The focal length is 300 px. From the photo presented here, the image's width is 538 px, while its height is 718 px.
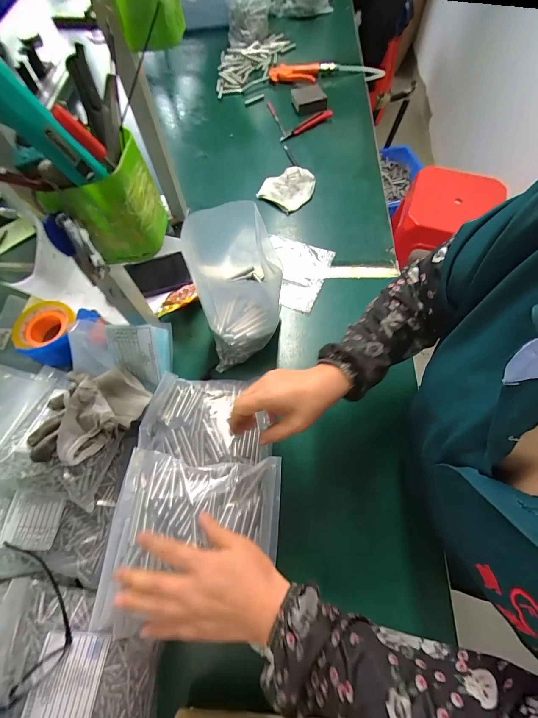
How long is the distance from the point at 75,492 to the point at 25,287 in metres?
0.384

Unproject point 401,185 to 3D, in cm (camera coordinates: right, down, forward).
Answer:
(74.3, -97.0, 166.2)

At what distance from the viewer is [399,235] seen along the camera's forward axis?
103.7 cm

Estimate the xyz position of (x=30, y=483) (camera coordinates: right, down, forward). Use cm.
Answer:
(-31.7, 16.5, 39.5)

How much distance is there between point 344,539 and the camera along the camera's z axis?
428 millimetres

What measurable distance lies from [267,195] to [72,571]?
74.9 cm

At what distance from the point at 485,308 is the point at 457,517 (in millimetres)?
171

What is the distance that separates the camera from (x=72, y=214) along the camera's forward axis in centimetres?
24.5

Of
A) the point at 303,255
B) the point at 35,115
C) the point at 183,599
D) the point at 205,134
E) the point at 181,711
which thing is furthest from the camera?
the point at 205,134

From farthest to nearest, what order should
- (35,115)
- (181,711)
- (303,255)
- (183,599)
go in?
(303,255) > (181,711) > (183,599) > (35,115)

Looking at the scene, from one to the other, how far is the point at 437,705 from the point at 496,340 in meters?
0.249

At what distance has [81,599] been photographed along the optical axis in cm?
37.6

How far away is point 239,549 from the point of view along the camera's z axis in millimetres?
285

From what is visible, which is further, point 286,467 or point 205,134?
point 205,134

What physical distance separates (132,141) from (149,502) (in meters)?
0.373

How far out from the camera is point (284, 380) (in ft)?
1.059

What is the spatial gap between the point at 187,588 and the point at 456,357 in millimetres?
314

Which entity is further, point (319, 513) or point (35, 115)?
point (319, 513)

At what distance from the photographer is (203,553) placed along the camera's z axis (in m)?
0.283

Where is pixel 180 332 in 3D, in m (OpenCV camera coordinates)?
(-0.165, -0.050, 0.552)

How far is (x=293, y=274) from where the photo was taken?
57.3 cm

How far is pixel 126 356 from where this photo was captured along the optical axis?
463 millimetres
